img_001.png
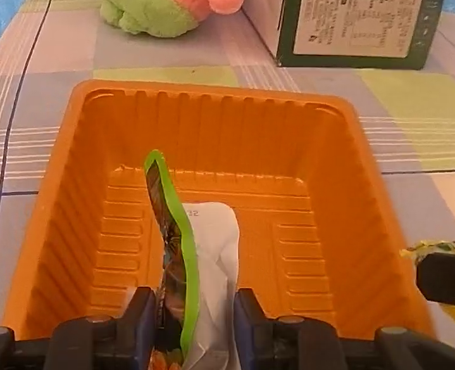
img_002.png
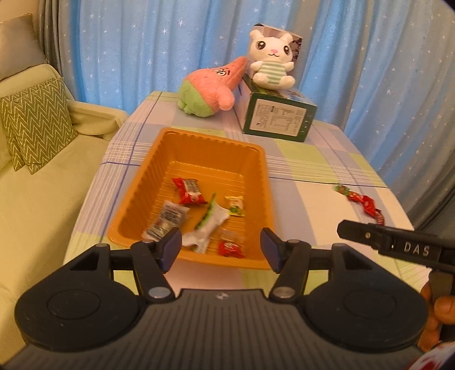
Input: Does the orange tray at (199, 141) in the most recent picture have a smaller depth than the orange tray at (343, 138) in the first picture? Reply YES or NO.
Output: NO.
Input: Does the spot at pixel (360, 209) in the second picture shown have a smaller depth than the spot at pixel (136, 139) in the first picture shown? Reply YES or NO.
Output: NO.
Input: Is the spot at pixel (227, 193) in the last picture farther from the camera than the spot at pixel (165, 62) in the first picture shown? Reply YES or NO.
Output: NO.
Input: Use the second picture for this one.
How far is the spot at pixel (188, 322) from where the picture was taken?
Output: 1.9 inches.
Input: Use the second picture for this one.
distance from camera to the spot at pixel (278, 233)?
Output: 14.3 inches.
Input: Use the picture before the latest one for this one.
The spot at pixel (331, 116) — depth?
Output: 14.3 inches.
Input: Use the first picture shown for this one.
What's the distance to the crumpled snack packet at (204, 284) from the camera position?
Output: 5.7 inches.
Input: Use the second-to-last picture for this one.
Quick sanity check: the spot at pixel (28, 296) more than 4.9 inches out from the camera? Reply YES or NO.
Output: YES.
